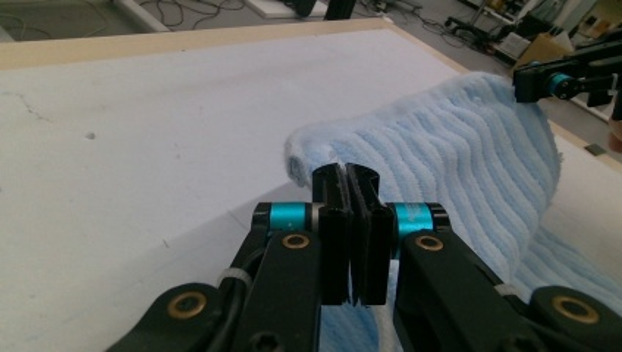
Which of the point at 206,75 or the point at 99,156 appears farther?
the point at 206,75

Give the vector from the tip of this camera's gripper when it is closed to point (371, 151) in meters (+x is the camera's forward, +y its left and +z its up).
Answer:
(0.066, -0.025, 0.021)

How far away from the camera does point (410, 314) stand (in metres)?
0.072

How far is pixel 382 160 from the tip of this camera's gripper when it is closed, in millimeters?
73

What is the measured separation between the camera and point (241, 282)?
65mm

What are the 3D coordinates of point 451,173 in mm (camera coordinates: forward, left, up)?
(197, -87, 1)

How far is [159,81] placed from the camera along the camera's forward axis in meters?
0.281

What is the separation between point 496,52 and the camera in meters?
2.982

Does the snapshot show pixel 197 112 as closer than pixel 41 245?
No

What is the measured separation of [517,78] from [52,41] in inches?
15.31

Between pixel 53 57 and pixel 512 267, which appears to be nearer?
pixel 512 267

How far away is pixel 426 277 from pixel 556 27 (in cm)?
367.7

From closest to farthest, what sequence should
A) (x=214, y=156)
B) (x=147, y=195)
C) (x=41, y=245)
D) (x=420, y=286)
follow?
(x=420, y=286) → (x=41, y=245) → (x=147, y=195) → (x=214, y=156)

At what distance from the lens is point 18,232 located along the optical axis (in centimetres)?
16.2

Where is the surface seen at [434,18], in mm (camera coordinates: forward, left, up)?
(3102, -1213, 1547)

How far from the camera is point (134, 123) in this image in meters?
0.237

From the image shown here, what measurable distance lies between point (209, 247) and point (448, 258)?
15.1cm

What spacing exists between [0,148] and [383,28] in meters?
0.559

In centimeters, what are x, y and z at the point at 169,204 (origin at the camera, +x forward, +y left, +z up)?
(19.8, 8.8, -1.8)

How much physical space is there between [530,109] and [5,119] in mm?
371

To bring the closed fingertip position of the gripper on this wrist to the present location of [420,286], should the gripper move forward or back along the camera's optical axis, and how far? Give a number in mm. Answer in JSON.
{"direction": "back", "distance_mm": 50}

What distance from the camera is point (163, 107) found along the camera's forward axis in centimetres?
25.9

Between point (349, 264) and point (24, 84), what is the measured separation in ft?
0.923

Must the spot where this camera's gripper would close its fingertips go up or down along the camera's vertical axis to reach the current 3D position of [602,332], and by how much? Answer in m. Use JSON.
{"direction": "down", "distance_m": 0.017}

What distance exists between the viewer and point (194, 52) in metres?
0.332

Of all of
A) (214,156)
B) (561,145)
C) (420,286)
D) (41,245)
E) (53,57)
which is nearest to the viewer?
(420,286)

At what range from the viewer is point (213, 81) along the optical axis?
30.6 cm
